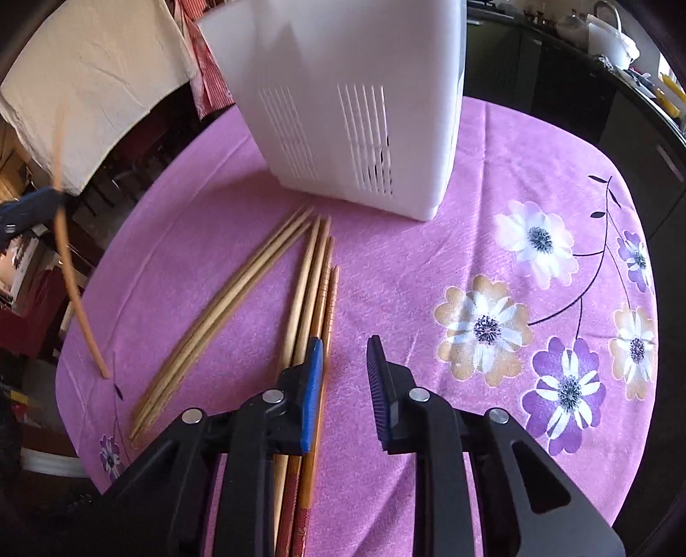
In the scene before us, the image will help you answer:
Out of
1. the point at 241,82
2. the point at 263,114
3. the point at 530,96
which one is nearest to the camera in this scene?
the point at 241,82

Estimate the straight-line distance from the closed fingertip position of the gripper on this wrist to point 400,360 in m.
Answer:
0.03

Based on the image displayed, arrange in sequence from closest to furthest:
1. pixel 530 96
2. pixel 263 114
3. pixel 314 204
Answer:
1. pixel 263 114
2. pixel 314 204
3. pixel 530 96

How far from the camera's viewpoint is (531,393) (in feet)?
0.36

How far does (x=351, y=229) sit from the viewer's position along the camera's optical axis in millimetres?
179

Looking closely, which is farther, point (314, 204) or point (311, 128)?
point (314, 204)

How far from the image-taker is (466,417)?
71mm

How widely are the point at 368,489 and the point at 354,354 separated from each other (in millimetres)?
76

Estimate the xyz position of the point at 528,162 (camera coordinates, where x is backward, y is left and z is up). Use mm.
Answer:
(-184, -178, 114)

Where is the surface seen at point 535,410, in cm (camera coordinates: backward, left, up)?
(-10.4, -10.8, -7.1)

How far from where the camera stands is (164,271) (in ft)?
0.65

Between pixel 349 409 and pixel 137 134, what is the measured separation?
71.46 inches

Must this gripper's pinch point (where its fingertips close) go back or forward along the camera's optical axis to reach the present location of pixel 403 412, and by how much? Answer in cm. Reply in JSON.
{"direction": "back", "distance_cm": 5.5}

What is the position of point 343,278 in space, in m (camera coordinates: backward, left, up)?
(-0.163, -0.002, 0.003)

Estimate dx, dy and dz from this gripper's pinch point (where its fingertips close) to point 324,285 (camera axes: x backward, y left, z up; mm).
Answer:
(-32, 11, 35)

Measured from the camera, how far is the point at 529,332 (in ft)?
0.41

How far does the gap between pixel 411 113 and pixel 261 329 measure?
14.6 cm

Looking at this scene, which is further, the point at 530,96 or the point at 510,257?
the point at 530,96

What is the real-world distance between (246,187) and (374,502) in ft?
0.85

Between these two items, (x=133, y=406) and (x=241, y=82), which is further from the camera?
(x=133, y=406)

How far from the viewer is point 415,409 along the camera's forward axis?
73 millimetres

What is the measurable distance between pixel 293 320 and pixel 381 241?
0.08 m

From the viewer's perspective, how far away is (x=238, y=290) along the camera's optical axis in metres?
0.17

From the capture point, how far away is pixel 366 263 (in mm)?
165

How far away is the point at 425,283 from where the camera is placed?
151 mm

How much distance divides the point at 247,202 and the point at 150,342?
146mm

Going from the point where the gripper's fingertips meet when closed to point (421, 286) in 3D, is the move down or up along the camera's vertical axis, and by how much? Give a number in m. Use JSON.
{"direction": "up", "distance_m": 0.034}
